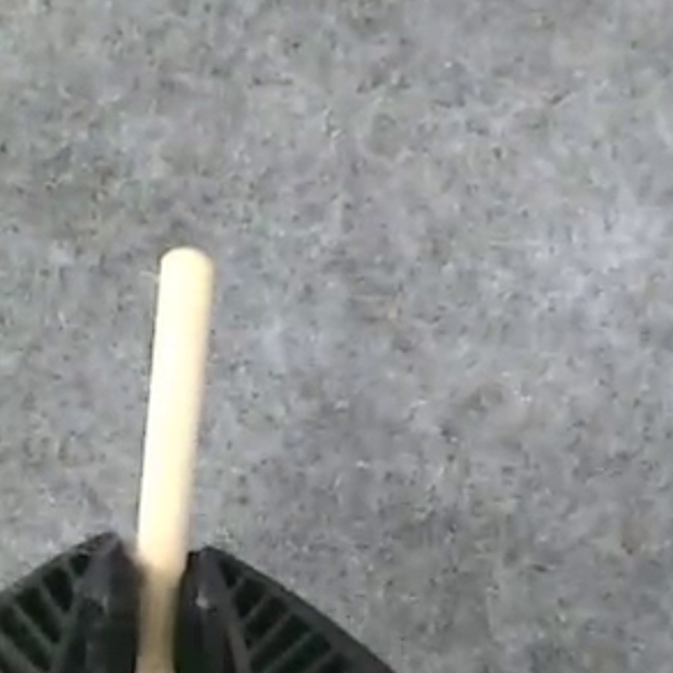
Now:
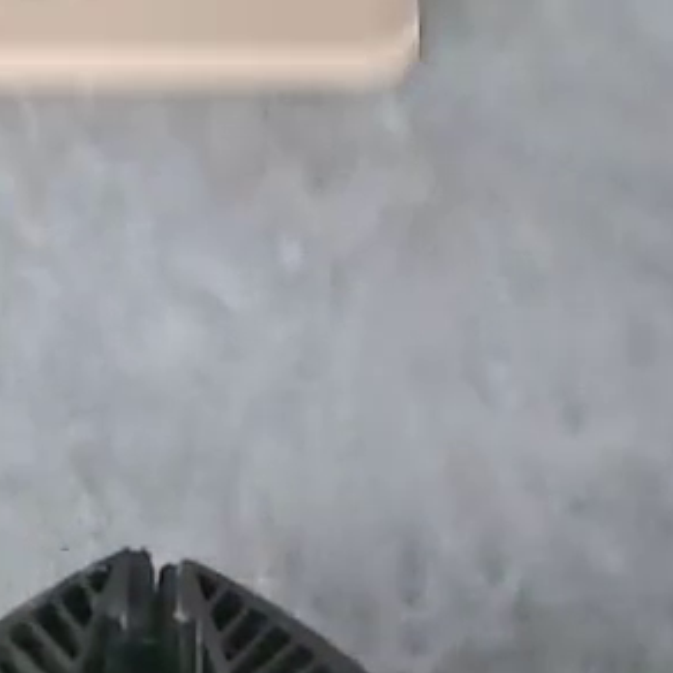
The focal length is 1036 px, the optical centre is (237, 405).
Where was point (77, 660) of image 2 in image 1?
on the gripper
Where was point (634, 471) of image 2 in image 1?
out of view
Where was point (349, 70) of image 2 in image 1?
out of view
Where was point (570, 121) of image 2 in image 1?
out of view
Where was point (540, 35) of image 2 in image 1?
out of view
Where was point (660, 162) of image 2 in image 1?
out of view
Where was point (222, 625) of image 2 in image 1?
on the gripper
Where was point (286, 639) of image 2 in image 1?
on the gripper
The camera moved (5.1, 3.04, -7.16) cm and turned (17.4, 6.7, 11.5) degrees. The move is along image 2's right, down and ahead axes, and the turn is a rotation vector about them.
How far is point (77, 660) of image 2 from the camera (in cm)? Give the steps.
Match in image 1: it moves with the camera, so can't triangulate
Depth ~ 11.0 cm
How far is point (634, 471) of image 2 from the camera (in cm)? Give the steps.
Match in image 1: out of view, so can't triangulate
Depth ~ 22.7 cm
